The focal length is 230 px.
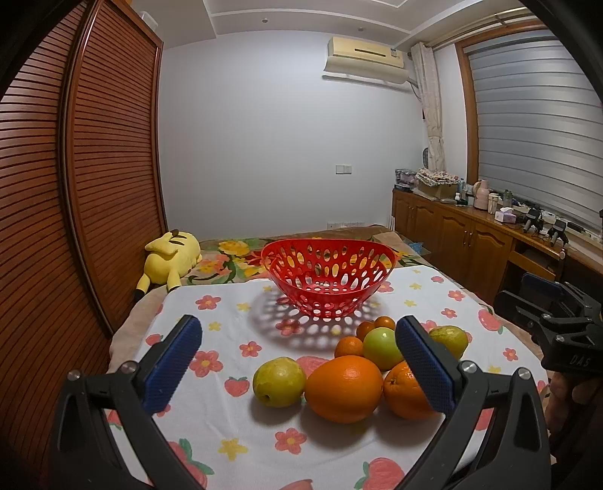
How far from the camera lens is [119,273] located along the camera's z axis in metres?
0.71

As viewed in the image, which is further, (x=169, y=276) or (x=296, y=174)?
(x=296, y=174)

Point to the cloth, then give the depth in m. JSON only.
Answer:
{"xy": [226, 313], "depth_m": 0.416}

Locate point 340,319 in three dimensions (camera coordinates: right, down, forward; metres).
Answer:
(0.074, 0.125, 0.400)

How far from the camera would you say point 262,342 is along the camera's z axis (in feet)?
1.14

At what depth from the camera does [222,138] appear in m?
1.90

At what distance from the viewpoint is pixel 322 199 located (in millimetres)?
2299

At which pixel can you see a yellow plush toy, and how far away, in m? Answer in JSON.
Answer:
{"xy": [172, 256], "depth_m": 0.941}

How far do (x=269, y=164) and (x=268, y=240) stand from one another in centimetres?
91.2

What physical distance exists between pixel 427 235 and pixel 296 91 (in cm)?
180.9

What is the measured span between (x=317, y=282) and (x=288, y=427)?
33.7 centimetres

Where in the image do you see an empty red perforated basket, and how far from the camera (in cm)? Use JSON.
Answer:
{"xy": [328, 279], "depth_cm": 51.5}

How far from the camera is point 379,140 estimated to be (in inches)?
83.98

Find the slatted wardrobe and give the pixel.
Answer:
(94, 170)

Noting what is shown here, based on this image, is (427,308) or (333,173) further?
(333,173)

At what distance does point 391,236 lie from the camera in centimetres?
158.7

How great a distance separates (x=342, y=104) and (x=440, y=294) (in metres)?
2.15

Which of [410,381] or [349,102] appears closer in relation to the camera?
[410,381]

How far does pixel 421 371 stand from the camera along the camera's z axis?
3.03 inches

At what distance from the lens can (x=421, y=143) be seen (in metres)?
2.19

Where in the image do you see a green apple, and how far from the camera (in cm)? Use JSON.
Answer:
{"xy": [381, 347], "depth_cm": 24.0}

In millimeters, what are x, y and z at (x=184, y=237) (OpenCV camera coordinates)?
(-618, -68, 1137)
